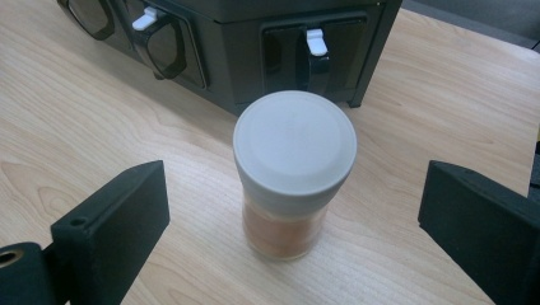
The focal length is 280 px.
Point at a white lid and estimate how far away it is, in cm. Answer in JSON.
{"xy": [294, 136], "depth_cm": 11.9}
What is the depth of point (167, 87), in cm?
30.6
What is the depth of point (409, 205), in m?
0.238
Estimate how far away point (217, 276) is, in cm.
20.8
